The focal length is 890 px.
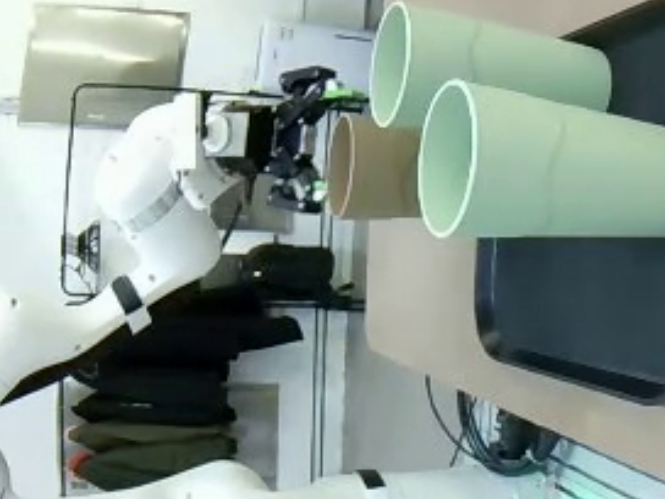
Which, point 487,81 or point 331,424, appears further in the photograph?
point 331,424

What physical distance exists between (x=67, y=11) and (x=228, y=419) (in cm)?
213.8

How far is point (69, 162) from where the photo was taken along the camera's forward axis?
4.192 meters

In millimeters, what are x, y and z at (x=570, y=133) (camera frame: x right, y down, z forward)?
(126, -64, 460)

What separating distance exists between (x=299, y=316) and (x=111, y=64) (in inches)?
61.43

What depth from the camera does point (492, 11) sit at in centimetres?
83.6

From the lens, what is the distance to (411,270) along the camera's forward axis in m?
1.024

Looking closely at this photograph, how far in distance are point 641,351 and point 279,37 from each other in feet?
12.895

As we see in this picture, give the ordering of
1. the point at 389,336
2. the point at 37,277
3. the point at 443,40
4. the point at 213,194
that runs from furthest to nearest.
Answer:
1. the point at 37,277
2. the point at 389,336
3. the point at 213,194
4. the point at 443,40

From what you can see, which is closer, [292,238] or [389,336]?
[389,336]

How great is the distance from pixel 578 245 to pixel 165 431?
3.668 metres

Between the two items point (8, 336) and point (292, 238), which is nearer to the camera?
point (8, 336)

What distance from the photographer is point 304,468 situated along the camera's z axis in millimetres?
4475

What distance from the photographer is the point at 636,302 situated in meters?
0.560

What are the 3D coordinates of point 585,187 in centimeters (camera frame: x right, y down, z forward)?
(13.5, -3.5, 46.3)

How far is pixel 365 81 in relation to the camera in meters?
4.368

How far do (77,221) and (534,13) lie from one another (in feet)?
12.261

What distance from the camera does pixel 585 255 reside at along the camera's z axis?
633mm

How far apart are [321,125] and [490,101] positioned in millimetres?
461

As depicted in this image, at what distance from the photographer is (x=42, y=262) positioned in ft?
13.696

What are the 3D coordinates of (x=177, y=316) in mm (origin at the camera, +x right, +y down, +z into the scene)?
(-725, 299, 4075)

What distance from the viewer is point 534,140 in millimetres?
450

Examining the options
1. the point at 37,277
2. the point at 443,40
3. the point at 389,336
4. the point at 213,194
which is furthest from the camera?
the point at 37,277
